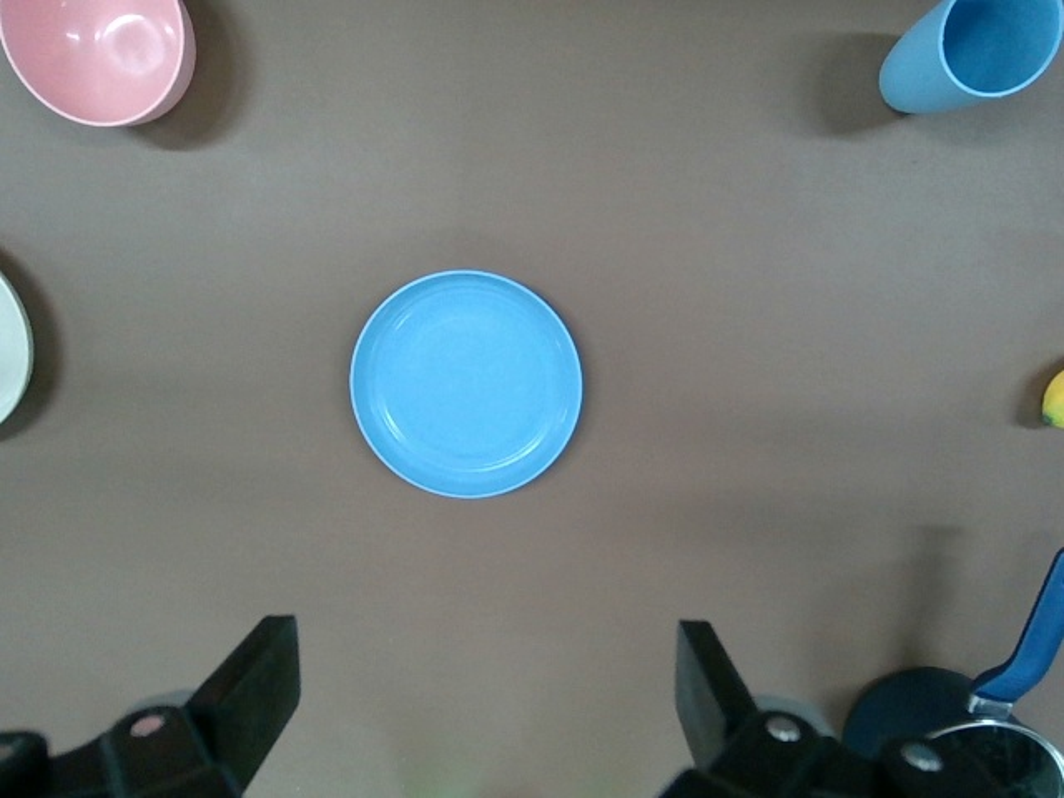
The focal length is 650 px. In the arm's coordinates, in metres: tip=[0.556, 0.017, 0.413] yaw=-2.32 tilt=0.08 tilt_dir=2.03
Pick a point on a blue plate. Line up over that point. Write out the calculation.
Blue plate: pixel (466, 384)
Spot straight below the gripper: (531, 383)
Error right in the image ≈ -0.057 m
Error up in the image ≈ -0.001 m
Image right, in the arm's axes = (cos(yaw), sin(yaw)) = (cos(-2.32), sin(-2.32)) = (-0.681, -0.732)
Image up, in the arm's axes = (-sin(yaw), cos(yaw)) = (0.732, -0.681)
Move = error right × image right + error up × image up = -0.057 × (-0.681, -0.732) + (-0.001) × (0.732, -0.681) = (0.038, 0.042) m
New position = tip + move = (0.556, 0.017) + (0.038, 0.042) = (0.594, 0.059) m
Length of the move = √(0.038² + 0.042²) = 0.057 m
Lined up before the move (within 0.02 m)? 0.057 ≥ 0.02, so no
